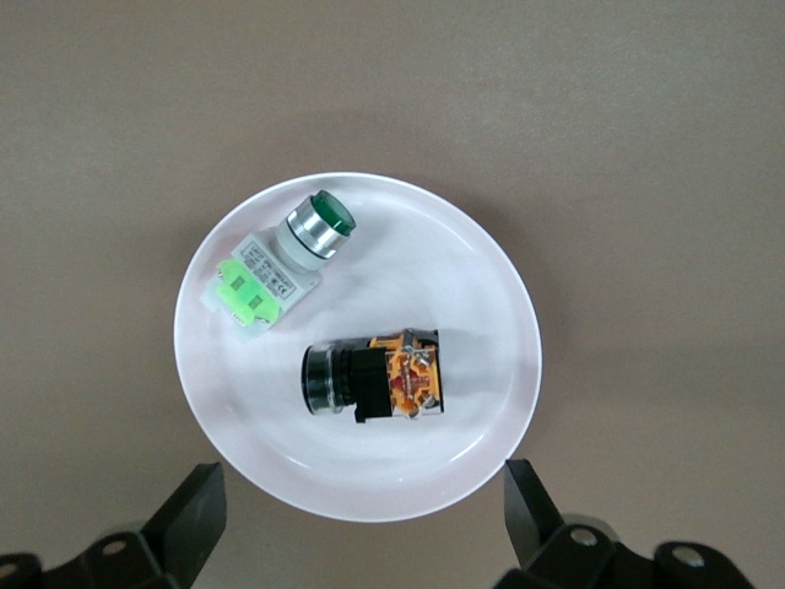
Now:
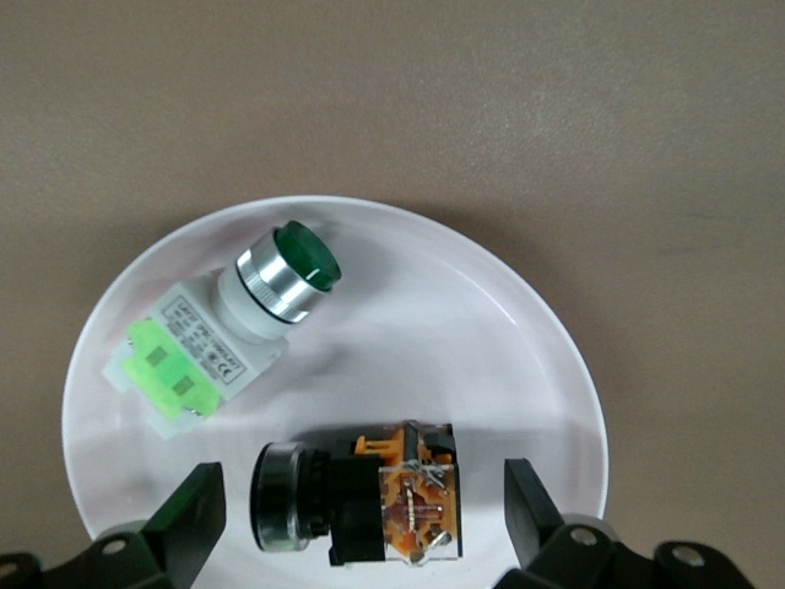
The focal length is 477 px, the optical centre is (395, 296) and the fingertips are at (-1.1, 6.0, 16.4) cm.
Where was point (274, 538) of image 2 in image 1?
[319, 405]
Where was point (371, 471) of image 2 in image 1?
[380, 355]
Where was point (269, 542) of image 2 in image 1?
[316, 409]
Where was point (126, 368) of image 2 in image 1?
[218, 292]
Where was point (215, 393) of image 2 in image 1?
[276, 305]
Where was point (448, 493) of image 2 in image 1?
[432, 368]
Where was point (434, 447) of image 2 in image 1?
[423, 340]
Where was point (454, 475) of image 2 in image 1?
[435, 354]
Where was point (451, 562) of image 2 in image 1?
[436, 416]
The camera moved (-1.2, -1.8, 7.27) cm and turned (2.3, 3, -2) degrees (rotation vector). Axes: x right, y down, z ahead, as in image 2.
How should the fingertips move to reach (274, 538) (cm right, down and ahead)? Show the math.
In image 1: (319, 405)
Lens distortion: small
With the camera's turn undone = (319, 405) rotated by (-2.3, -3, 2) degrees = (288, 423)
Shift in y = 423 − 538 = -115 px
Pixels from centre = 423 − 296 = 127 px
Depth = (focal length × move down − pixels from centre × move ahead) ÷ shift = (477 × (-1.8) − 127 × 7.27) ÷ (-115) = (-858.6 − 923.29) ÷ (-115) = -1781.89 ÷ (-115) = 15.5 cm
Right of the camera = (x − centre x) × depth ÷ focal length = (274 − 395) × 15.5 ÷ 477 = -3.9 cm
Down from the camera = (y − centre y) × depth ÷ focal length = (538 − 296) × 15.5 ÷ 477 = 7.9 cm
From the fingertips = (right, down, depth) − fingertips = (-3.9, 7.9, 15.5) − (-1.1, 6.0, 16.4) = (-2.8, 1.9, -0.9) cm
Between the fingers? no
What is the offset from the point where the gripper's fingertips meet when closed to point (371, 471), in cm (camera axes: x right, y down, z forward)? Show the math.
In image 1: (380, 355)
Lens distortion: small
With the camera's turn undone = (380, 355) rotated by (-2.3, -3, 2) degrees = (352, 374)
Shift in y = 374 − 471 = -97 px
Pixels from centre = 374 − 296 = 78 px
Depth = (focal length × move down − pixels from centre × move ahead) ÷ shift = (477 × (-1.8) − 78 × 7.27) ÷ (-97) = (-858.6 − 567.06) ÷ (-97) = -1425.66 ÷ (-97) = 14.7 cm
Right of the camera = (x − centre x) × depth ÷ focal length = (371 − 395) × 14.7 ÷ 477 = -0.7 cm
Down from the camera = (y − centre y) × depth ÷ focal length = (471 − 296) × 14.7 ÷ 477 = 5.4 cm
From the fingertips = (right, down, depth) − fingertips = (-0.7, 5.4, 14.7) − (-1.1, 6.0, 16.4) = (0.4, -0.6, -1.7) cm
Between the fingers? yes
